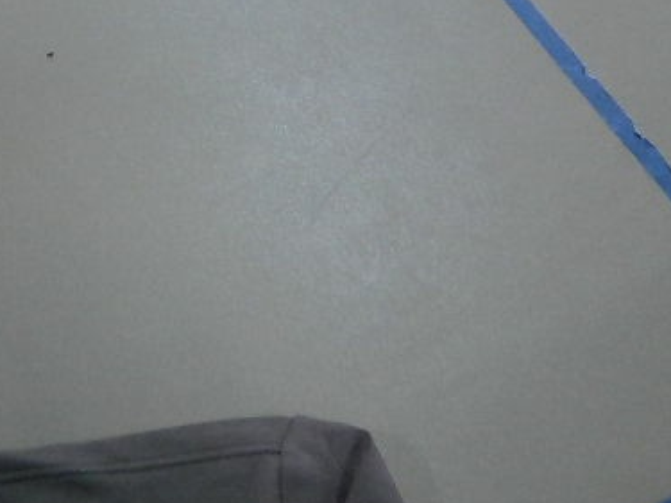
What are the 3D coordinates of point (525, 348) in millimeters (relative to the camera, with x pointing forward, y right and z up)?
(326, 75, -38)

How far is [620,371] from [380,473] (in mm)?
100

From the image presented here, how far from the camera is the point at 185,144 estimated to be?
38.7 cm

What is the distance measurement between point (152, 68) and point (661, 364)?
10.60 inches

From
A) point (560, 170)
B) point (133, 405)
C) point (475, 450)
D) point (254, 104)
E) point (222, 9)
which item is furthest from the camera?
point (222, 9)

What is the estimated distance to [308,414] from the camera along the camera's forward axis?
1.060ft

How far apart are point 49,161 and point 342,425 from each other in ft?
0.62

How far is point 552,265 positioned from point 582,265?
1.2 cm

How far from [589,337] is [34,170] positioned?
260mm

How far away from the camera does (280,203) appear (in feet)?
1.21

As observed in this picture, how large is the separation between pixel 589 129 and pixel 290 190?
0.445ft

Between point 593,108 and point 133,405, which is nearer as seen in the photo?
point 133,405

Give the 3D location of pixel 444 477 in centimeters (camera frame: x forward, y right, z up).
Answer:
(30.6, 4.1, -8.4)

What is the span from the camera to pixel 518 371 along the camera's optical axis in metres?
0.32

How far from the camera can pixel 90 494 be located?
316mm

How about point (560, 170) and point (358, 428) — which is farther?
point (560, 170)

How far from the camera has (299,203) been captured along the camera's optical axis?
0.37 meters

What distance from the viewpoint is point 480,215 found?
0.35 m

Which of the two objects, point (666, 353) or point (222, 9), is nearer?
point (666, 353)

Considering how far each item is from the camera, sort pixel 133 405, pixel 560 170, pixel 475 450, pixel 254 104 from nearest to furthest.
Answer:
pixel 475 450 < pixel 133 405 < pixel 560 170 < pixel 254 104

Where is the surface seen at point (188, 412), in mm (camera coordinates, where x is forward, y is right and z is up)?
(328, -58, -64)

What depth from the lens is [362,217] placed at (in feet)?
1.18

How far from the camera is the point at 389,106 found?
385mm
